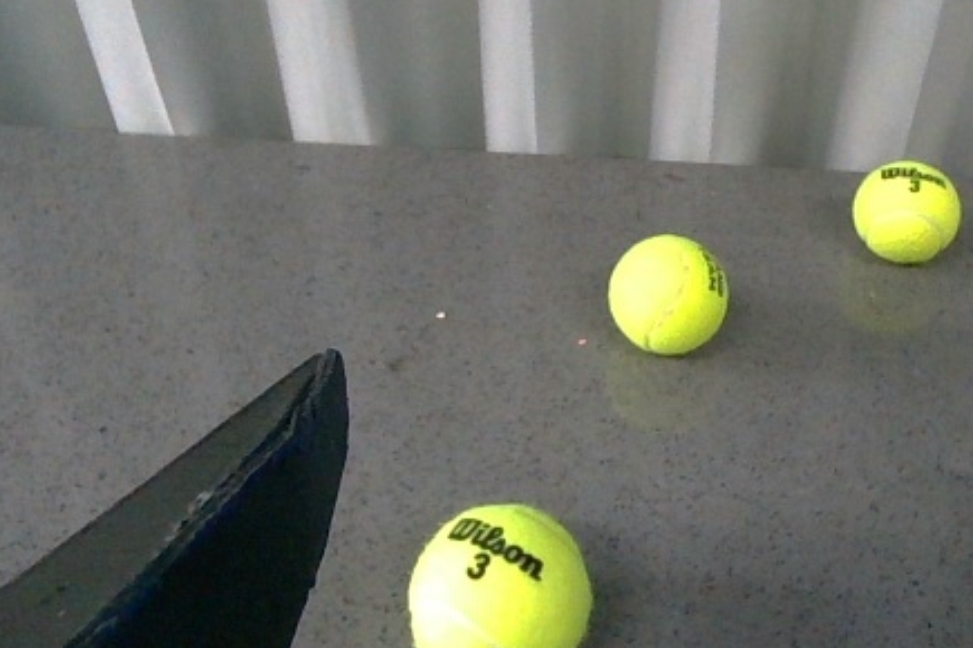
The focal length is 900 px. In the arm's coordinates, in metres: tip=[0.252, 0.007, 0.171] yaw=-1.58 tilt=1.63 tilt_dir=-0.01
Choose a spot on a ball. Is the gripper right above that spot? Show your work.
Ball: pixel (502, 597)
Going straight down, the gripper lands: below the image
Offset right in the image ~ -0.045 m
Offset up in the image ~ 0.134 m
Image right, in the arm's axes = (cos(yaw), sin(yaw)) = (cos(-1.58), sin(-1.58)) = (-0.009, -1.000)
Image up, in the arm's axes = (-sin(yaw), cos(yaw)) = (1.000, -0.009)
Move = offset right * image right + offset up * image up = -0.045 * (-0.009, -1.000) + 0.134 * (1.000, -0.009) = (0.134, 0.044) m
New position = tip + move = (0.252, 0.007) + (0.134, 0.044) = (0.386, 0.051) m
Length of the move = sqrt(0.134**2 + 0.044**2) = 0.141 m
Lined up (within 0.02 m)? 0.141 >= 0.02, so no
